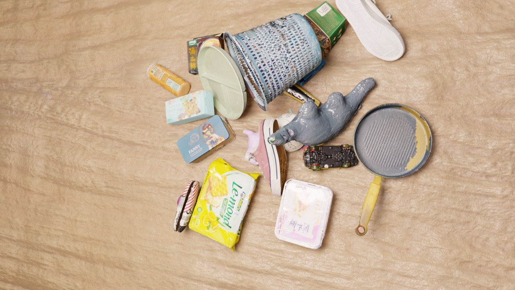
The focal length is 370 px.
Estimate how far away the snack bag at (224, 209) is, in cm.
111.0
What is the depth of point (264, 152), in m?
0.987
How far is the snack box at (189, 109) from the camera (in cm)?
115.4
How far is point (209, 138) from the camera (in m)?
1.120
